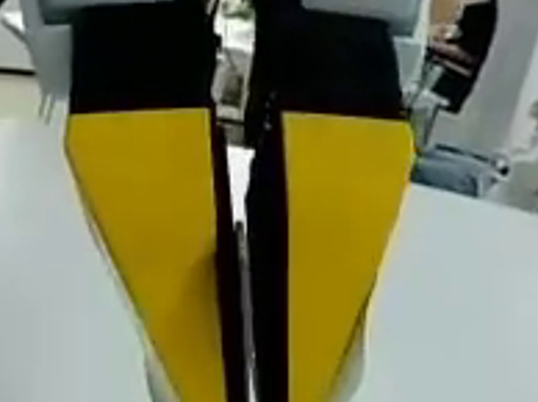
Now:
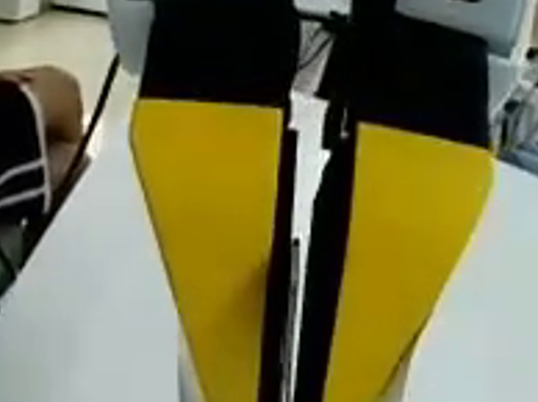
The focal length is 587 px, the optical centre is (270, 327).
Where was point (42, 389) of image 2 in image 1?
out of view
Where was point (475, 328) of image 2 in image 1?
hidden
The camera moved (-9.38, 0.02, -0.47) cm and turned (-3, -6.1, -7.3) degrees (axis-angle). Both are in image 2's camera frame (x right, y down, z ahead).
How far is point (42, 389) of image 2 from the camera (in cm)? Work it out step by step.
In image 1: out of view, so can't triangulate
Estimated depth ≈ 24.5 cm
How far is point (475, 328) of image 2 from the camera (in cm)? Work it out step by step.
In image 1: hidden, so can't triangulate
Estimated depth ≈ 39.5 cm
